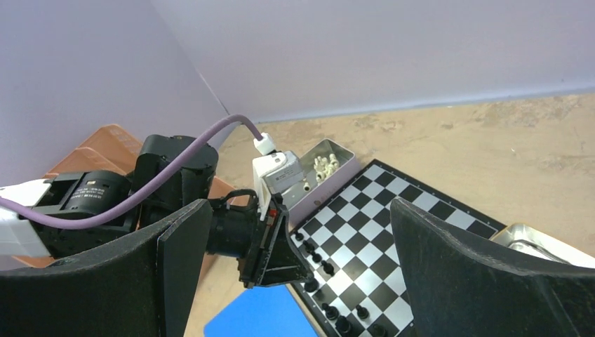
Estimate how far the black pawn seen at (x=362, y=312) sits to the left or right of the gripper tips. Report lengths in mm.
It comes to 82 mm to the right.
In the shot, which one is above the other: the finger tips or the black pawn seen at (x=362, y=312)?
The finger tips appear above the black pawn seen at (x=362, y=312) in the shot.
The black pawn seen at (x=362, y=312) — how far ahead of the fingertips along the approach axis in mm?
About 29 mm, forward only.
